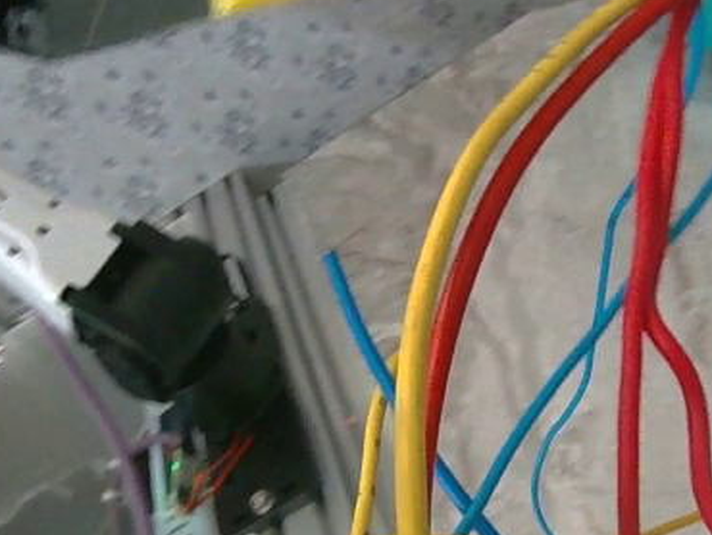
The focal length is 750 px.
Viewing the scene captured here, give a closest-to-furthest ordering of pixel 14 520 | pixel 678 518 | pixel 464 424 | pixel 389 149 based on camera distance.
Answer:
pixel 678 518
pixel 464 424
pixel 14 520
pixel 389 149

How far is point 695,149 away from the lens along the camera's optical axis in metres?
0.472

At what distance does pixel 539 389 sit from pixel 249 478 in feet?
0.624

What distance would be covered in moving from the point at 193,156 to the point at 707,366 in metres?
0.534

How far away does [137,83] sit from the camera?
69.8 cm

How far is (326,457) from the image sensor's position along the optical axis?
46.3cm

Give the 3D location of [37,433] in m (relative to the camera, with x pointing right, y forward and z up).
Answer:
(-0.262, 0.633, -0.138)

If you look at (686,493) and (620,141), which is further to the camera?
(620,141)

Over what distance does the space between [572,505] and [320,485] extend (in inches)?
6.13

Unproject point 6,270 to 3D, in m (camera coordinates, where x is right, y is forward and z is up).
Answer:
(-0.188, 0.419, -0.002)

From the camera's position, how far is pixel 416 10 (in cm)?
72.7

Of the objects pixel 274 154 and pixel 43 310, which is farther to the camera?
pixel 274 154

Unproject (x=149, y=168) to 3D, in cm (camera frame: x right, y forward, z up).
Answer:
(-19.9, 74.7, 9.5)

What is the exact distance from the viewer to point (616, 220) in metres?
0.466

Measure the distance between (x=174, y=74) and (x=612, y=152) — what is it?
1.324 feet

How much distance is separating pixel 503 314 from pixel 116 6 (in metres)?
0.374

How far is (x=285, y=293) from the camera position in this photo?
59.5 cm

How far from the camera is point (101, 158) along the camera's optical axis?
0.729 m

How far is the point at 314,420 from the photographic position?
0.489 meters

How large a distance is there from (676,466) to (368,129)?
0.436m

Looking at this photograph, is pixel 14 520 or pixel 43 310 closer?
pixel 43 310

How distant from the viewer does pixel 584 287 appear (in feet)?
1.460

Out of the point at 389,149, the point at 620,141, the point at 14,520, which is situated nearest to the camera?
the point at 620,141
